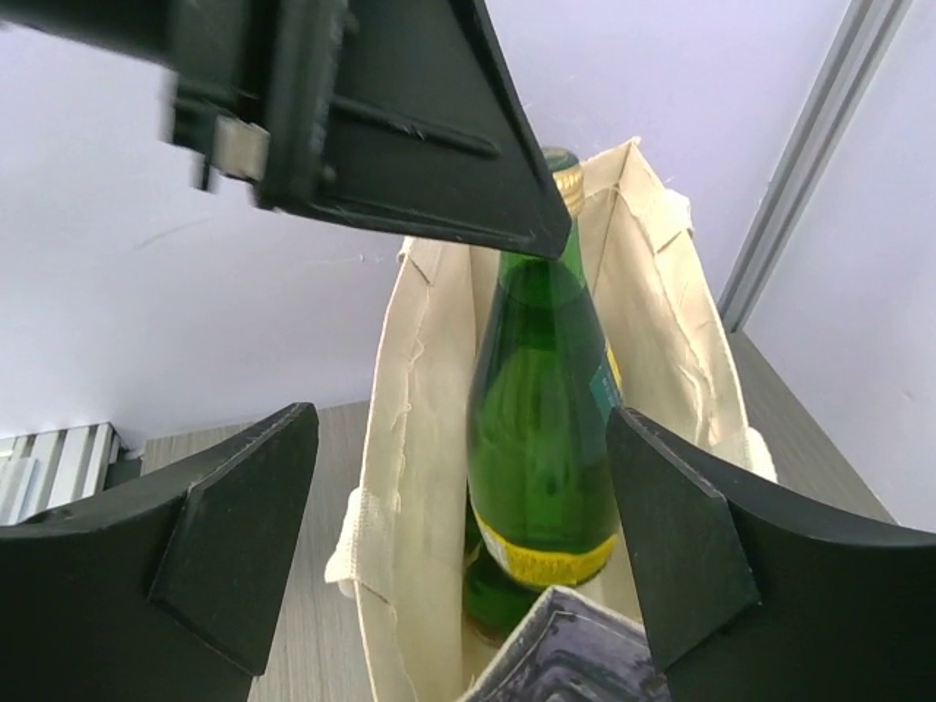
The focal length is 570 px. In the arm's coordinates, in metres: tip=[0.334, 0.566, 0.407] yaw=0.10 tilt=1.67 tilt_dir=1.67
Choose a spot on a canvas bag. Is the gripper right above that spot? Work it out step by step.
Canvas bag: at (395, 562)
Where the gripper would land: (449, 630)
Offset right in the picture ≈ -0.023 m
Offset up in the picture ≈ 0.013 m
Picture right, in the arm's axes = (cos(yaw), sin(yaw)) = (cos(0.10), sin(0.10)) = (0.995, 0.100)
Picture up, in the arm's axes = (-sin(yaw), cos(yaw)) = (-0.100, 0.995)
Move = offset right × picture right + offset up × picture up = -0.023 × (0.995, 0.100) + 0.013 × (-0.100, 0.995) = (-0.024, 0.011) m
Goal = tip + move = (0.334, 0.566) + (-0.024, 0.011) = (0.310, 0.577) m
Length of the move = √((-0.024)² + 0.011²) = 0.026 m
Lined up (within 0.02 m)? 0.026 ≥ 0.02, so no
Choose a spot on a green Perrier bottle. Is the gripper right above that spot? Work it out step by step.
Green Perrier bottle: at (547, 383)
Where the gripper would land: (449, 630)
Offset right in the picture ≈ 0.029 m
Offset up in the picture ≈ 0.030 m
Picture right, in the arm's axes = (cos(yaw), sin(yaw)) = (cos(0.10), sin(0.10)) = (0.995, 0.100)
Picture up, in the arm's axes = (-sin(yaw), cos(yaw)) = (-0.100, 0.995)
Move = offset right × picture right + offset up × picture up = 0.029 × (0.995, 0.100) + 0.030 × (-0.100, 0.995) = (0.026, 0.033) m
Goal = tip + move = (0.334, 0.566) + (0.026, 0.033) = (0.360, 0.599) m
Length of the move = √(0.026² + 0.033²) = 0.042 m
Lined up (within 0.02 m)? 0.042 ≥ 0.02, so no
